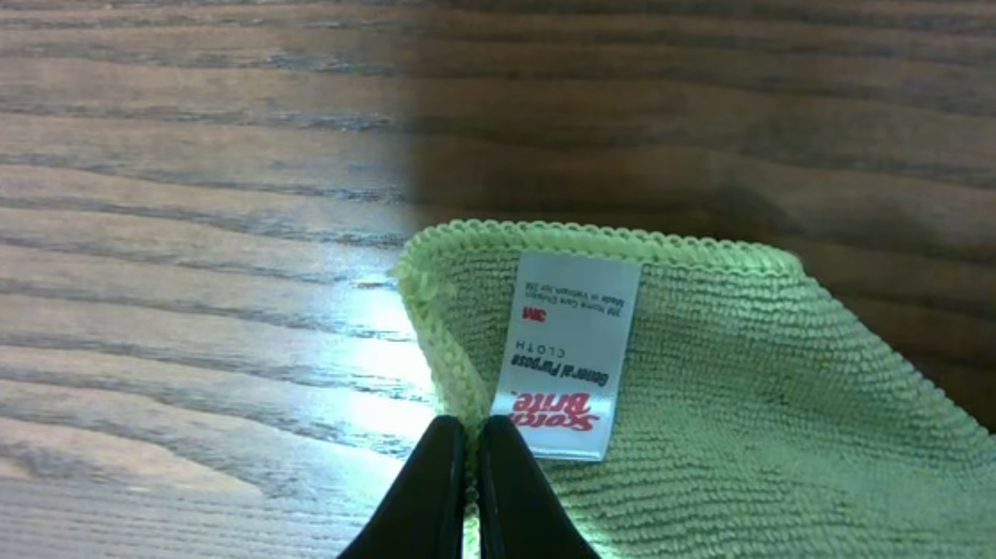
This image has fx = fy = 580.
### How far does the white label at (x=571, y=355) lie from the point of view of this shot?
106 mm

